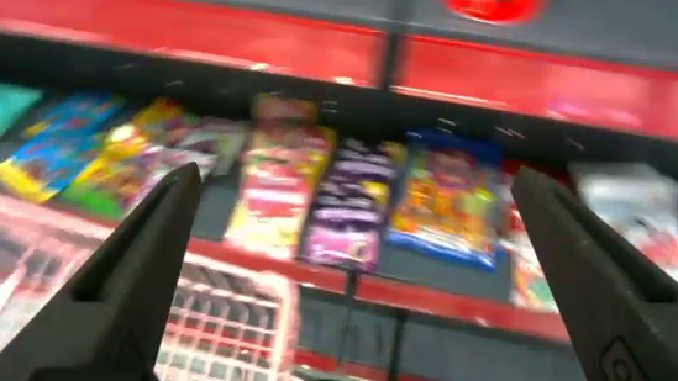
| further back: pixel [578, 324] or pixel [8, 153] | pixel [8, 153] |
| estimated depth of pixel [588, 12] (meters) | 0.292 |
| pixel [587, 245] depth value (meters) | 0.091 |
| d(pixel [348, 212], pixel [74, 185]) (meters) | 0.481 |
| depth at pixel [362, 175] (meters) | 0.696 |
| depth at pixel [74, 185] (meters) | 0.695 |
